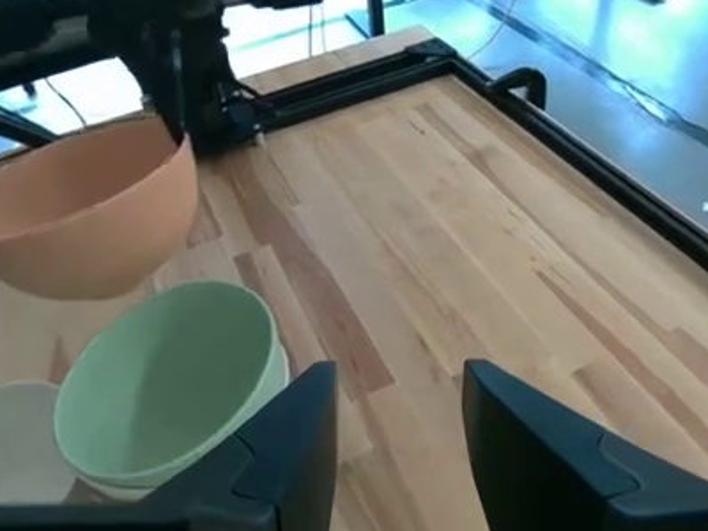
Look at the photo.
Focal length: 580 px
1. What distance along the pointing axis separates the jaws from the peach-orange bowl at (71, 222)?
Something like 7.6 inches.
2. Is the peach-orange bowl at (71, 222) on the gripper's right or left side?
It's left for the peach-orange bowl at (71, 222).
